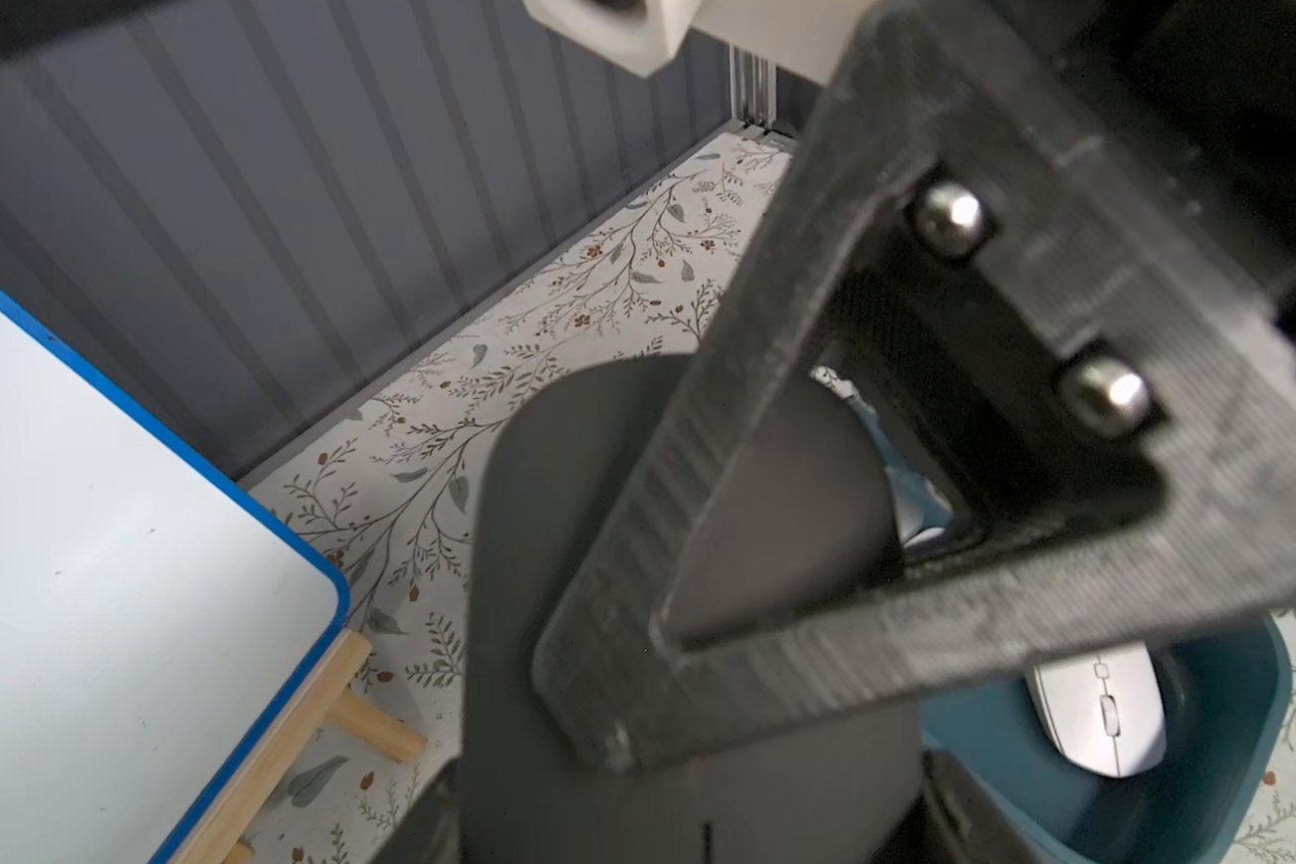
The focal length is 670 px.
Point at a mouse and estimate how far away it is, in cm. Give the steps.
Location: (1087, 722)
Edge pixels: (1046, 730), (1162, 700)
Size in pixels = √((1162 − 1046)² + (730 − 700)²) = 120 px
Actual size ≈ 5.9 cm
Distance = focal length × actual size ÷ size in pixels = 670 × 5.9 ÷ 120 = 32.9 cm
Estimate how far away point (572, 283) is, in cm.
61.9
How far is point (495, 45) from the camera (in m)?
0.554
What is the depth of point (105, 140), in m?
0.394
